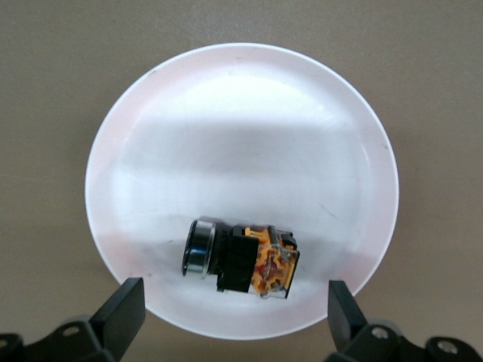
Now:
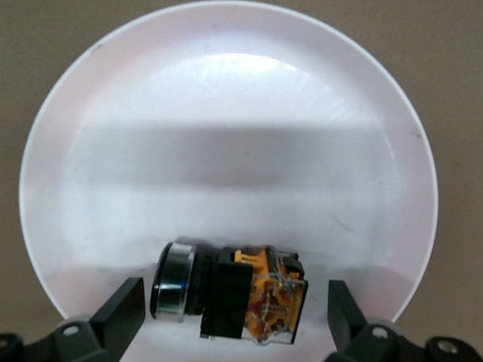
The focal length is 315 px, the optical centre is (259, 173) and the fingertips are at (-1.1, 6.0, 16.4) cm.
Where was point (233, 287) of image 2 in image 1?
[243, 254]
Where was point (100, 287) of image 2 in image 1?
[137, 253]
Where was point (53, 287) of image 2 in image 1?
[105, 250]
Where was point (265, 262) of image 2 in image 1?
[268, 237]
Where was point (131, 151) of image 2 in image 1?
[168, 148]
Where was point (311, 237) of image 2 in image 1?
[303, 220]
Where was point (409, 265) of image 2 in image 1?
[376, 245]
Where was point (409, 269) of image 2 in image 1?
[376, 248]
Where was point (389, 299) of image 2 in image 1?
[360, 269]
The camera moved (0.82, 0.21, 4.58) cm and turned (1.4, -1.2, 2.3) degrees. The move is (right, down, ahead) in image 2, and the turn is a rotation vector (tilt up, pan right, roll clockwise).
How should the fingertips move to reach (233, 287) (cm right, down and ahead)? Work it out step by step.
Match in image 1: (243, 254)
Lens distortion: small
Corrected for the turn = (243, 254) rotated by (-1.4, 1.2, -2.3) degrees = (253, 263)
Disparity in y = 263 - 287 = -24 px
Pixels from centre = 263 - 173 = 90 px
Depth = (focal length × move down - pixels from centre × move ahead) / disparity = (315 × 0.21 - 90 × 4.58) / (-24) = (66.15 - 412.2) / (-24) = -346.05 / (-24) = 14.4 cm
Right of the camera = (x - centre x) × depth / focal length = (233 - 259) × 14.4 / 315 = -1.2 cm
Down from the camera = (y - centre y) × depth / focal length = (287 - 173) × 14.4 / 315 = 5.2 cm
From the fingertips = (right, down, depth) - fingertips = (-1.2, 5.2, 14.4) - (-1.1, 6.0, 16.4) = (-0.1, -0.8, -2.0) cm
Between the fingers? yes
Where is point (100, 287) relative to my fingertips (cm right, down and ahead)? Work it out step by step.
Match in image 1: (137, 253)
Lens distortion: small
Corrected for the turn = (137, 253) rotated by (-1.4, 1.2, -2.3) degrees = (147, 265)
Disparity in x = 147 - 100 = 47 px
Pixels from centre = 147 - 259 = -112 px
Depth = (focal length × move right - pixels from centre × move ahead) / disparity = (315 × 0.82 - (-112) × 4.58) / 47 = (258.3 - (-512.96)) / 47 = 771.26 / 47 = 16.4 cm
Right of the camera = (x - centre x) × depth / focal length = (100 - 259) × 16.4 / 315 = -8.3 cm
Down from the camera = (y - centre y) × depth / focal length = (287 - 173) × 16.4 / 315 = 5.9 cm
From the fingertips = (right, down, depth) - fingertips = (-8.3, 5.9, 16.4) - (-1.1, 6.0, 16.4) = (-7.2, -0.1, 0.0) cm
Between the fingers? no
